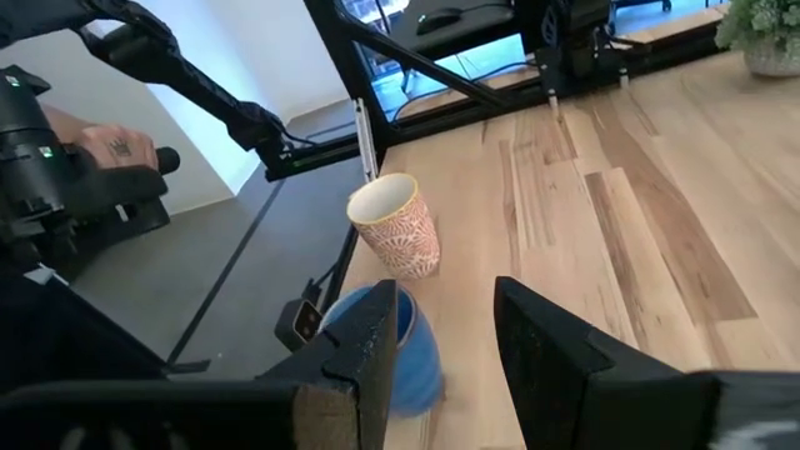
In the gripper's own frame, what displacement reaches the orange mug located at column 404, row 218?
1.5 centimetres left, 8.5 centimetres down and 30.2 centimetres forward
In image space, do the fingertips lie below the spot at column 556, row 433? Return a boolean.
false
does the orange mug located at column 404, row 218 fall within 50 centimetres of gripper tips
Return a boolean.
true
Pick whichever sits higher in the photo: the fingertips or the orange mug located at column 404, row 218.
the orange mug located at column 404, row 218
